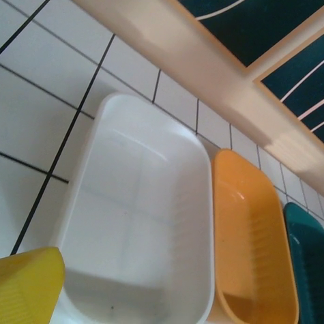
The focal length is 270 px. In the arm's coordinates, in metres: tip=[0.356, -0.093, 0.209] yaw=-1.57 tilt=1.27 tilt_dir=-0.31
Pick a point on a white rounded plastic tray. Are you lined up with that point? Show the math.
White rounded plastic tray: at (138, 201)
Where the gripper would land if it went straight down: (16, 323)
Error right in the image ≈ 0.087 m
Error up in the image ≈ 0.141 m
Image right, in the arm's axes = (cos(yaw), sin(yaw)) = (cos(-1.57), sin(-1.57)) = (0.001, -1.000)
Image up, in the arm's axes = (-sin(yaw), cos(yaw)) = (1.000, 0.001)
Move = error right × image right + error up × image up = 0.087 × (0.001, -1.000) + 0.141 × (1.000, 0.001) = (0.141, -0.087) m
New position = tip + move = (0.356, -0.093) + (0.141, -0.087) = (0.497, -0.180) m
Distance to move = √(0.141² + (-0.087)²) = 0.166 m
Lined up (within 0.02 m)? 0.166 ≥ 0.02, so no
